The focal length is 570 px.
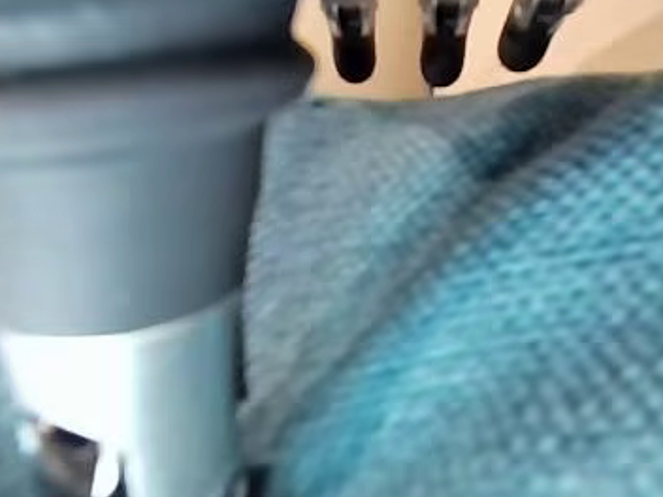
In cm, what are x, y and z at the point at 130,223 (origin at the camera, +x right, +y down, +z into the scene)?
(-2.6, -0.3, 7.5)

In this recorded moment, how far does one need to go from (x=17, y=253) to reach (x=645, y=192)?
95mm

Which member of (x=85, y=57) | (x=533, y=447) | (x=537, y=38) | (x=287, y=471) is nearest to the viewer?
(x=85, y=57)

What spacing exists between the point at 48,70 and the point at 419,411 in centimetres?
7.6

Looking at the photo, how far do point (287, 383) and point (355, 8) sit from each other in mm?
98

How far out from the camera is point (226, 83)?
0.07 metres

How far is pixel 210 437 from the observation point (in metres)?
0.10

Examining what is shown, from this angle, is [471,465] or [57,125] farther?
[471,465]

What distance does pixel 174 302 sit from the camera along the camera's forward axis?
0.279 feet

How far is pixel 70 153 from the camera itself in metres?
0.07

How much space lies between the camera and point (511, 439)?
0.09 metres

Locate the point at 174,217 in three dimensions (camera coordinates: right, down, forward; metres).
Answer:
(-0.021, -0.004, 0.077)

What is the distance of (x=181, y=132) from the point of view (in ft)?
0.22

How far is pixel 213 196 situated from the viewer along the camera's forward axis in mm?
78

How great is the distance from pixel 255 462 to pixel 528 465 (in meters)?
0.06

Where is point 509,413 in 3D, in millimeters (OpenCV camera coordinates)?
(28, 26, 90)

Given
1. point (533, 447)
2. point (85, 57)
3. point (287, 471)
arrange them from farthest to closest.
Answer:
point (287, 471)
point (533, 447)
point (85, 57)

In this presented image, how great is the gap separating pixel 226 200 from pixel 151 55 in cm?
2.3

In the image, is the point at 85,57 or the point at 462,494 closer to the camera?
the point at 85,57

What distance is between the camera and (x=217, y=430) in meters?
0.10

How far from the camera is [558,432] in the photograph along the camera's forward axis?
83 millimetres

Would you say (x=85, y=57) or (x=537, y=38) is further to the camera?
(x=537, y=38)

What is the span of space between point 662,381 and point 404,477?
4.3cm
